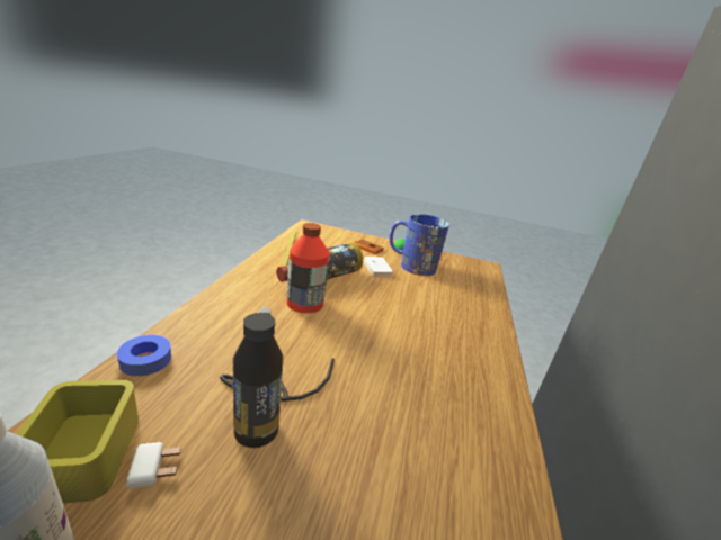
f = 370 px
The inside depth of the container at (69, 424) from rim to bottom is 1.7 inches.
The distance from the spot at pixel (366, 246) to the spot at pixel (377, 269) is 5.2 inches.
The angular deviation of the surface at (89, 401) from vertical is 0 degrees.
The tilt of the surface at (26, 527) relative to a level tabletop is 90 degrees.
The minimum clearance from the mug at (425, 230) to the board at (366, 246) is 1.6 inches.
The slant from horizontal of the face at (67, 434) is 0 degrees.
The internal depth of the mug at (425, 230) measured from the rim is 4.3 inches.
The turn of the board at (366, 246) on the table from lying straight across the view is 36 degrees.
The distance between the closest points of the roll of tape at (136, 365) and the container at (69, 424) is 2.3 inches.
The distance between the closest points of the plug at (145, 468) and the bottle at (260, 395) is 2.1 inches.
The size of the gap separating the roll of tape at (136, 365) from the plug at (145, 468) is 4.5 inches.
